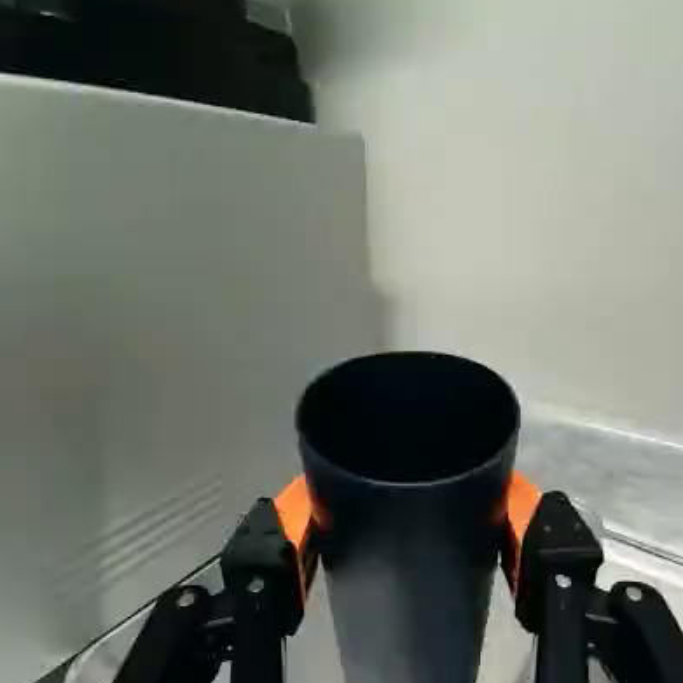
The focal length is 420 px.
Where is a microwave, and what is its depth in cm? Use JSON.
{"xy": [91, 350], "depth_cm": 21.7}
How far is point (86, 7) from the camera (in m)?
0.206
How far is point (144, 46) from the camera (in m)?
0.231
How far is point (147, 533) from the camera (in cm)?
26.7
